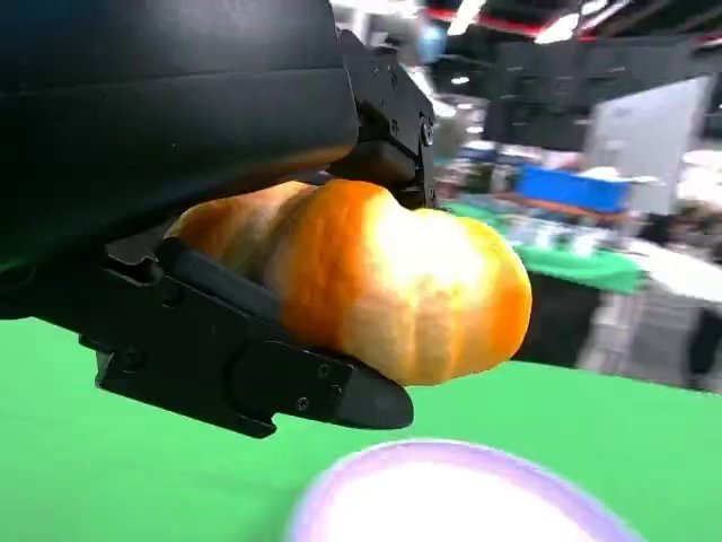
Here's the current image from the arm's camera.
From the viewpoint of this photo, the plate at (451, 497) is 284mm away.
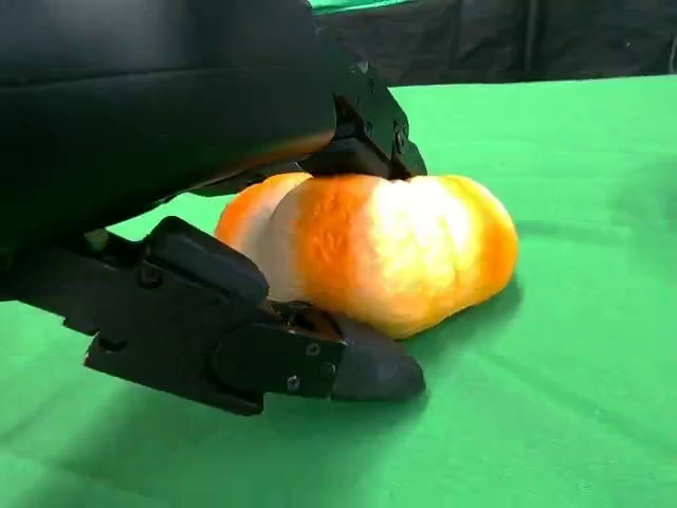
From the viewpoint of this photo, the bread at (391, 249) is 116mm away.
